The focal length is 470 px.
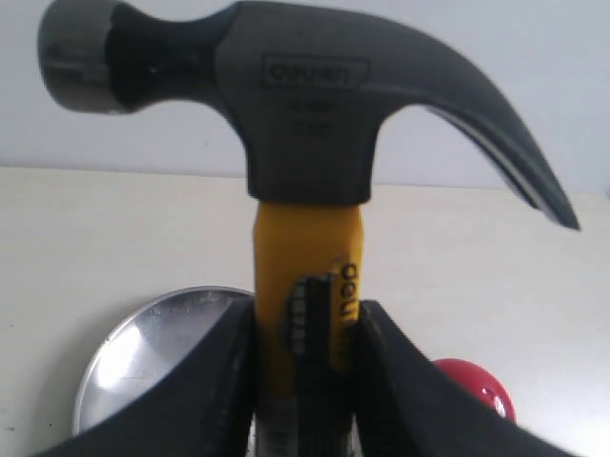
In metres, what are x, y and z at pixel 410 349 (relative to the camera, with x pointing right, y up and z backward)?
(0.020, -0.027, -0.090)

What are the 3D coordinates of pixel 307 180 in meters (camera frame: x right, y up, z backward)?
(0.001, 0.005, -0.089)

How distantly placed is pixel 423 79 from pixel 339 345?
55 millimetres

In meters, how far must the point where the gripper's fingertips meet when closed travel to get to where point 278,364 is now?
0.023

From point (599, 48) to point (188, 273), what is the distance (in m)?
0.536

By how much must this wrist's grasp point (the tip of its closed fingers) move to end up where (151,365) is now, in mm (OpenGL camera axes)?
(-116, -87, -236)

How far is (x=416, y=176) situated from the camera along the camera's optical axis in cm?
66.5

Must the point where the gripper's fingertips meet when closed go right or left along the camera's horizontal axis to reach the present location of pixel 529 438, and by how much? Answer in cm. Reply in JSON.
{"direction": "right", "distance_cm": 2.9}

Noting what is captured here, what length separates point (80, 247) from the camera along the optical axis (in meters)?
0.407

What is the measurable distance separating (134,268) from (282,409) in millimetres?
346

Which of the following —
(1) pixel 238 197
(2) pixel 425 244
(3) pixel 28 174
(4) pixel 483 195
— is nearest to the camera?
(3) pixel 28 174

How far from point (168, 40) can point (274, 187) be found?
32 mm

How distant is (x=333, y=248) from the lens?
3.62 inches

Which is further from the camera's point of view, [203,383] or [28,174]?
[28,174]

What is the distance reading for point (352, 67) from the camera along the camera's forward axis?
8.0 centimetres

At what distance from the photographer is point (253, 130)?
8.5 cm

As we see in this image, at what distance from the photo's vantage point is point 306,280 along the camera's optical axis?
92 mm

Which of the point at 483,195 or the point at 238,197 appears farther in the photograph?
the point at 483,195

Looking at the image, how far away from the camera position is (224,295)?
1.349 ft

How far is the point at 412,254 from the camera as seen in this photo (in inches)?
23.01

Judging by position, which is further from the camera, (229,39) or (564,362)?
(564,362)

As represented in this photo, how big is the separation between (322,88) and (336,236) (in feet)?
0.095

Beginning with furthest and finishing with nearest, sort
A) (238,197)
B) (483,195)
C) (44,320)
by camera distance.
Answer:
(483,195), (238,197), (44,320)

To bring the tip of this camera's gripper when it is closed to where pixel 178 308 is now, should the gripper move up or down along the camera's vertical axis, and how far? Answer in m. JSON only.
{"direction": "down", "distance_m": 0.052}

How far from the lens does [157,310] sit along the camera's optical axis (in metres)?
0.377

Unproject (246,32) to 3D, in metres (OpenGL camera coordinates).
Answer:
(-0.010, 0.029, -0.079)
